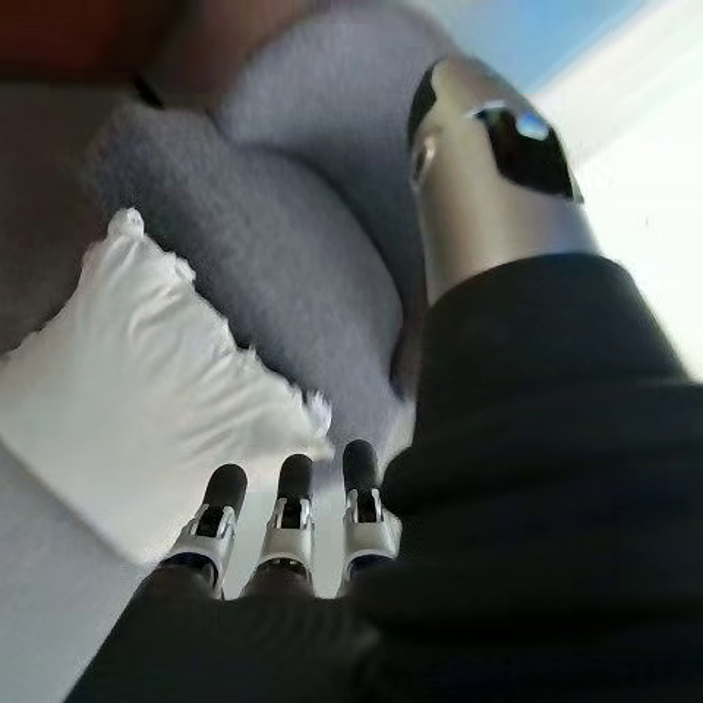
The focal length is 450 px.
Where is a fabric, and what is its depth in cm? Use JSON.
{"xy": [134, 396], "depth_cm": 56.8}
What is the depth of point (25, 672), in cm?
59.9
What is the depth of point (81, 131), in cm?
115.0
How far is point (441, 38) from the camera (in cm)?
95.1
